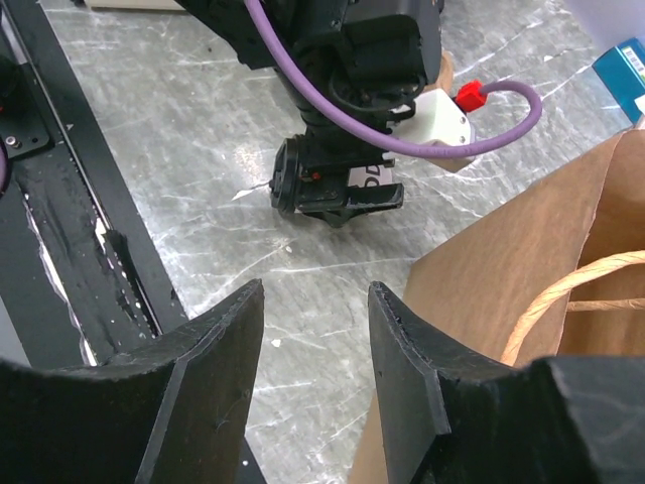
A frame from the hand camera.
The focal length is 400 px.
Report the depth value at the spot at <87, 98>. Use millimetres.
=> 478 mm
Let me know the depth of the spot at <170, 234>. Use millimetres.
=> 453 mm
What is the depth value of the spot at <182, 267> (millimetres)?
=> 446 mm
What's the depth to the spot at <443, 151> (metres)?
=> 0.248 m
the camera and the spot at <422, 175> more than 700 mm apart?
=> no
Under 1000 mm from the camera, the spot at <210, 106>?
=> yes
